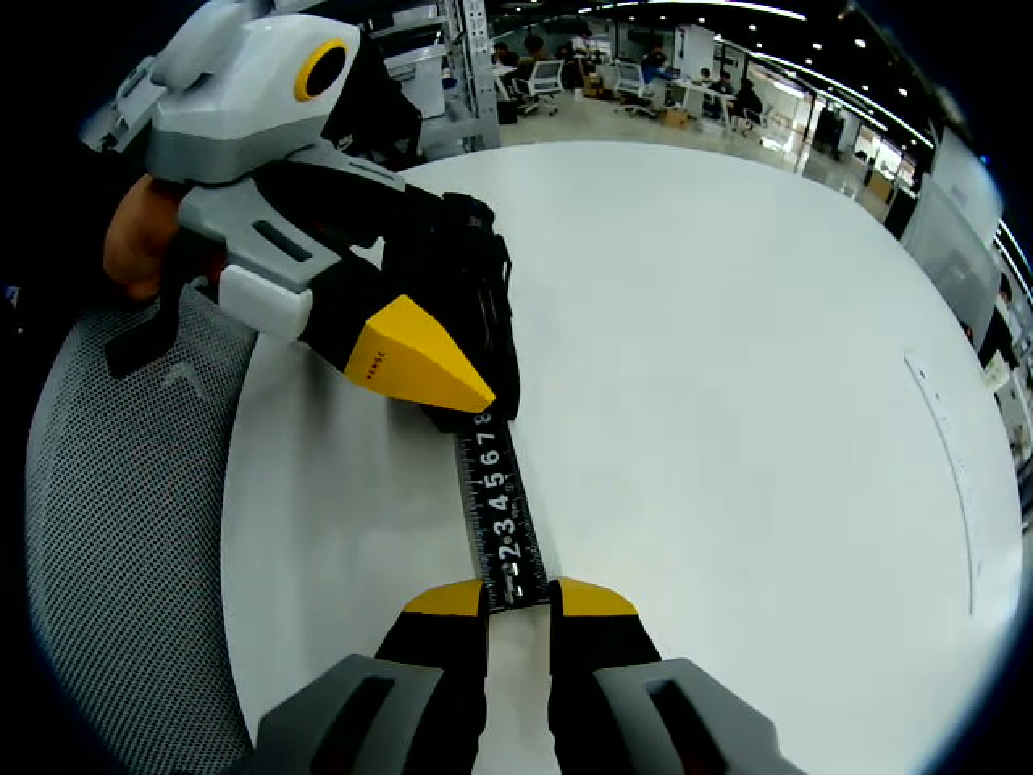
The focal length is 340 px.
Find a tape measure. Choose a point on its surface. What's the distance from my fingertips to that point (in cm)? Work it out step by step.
Where the fingertips would meet: at (531, 567), depth ~ 12.5 cm
Tape measure: at (496, 509), depth ~ 12.2 cm
Forward = object depth - fingertip depth = 12.2 - 12.5 = -0.3 cm
Right of the fingertips ~ -1.3 cm
Down from the fingertips ~ -2.6 cm
Total distance = sqrt(forward**2 + right**2 + down**2) = sqrt((-0.3)**2 + (-1.3)**2 + (-2.6)**2) = 2.9 cm
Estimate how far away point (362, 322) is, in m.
0.097
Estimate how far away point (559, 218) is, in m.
0.251
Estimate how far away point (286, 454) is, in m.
0.164
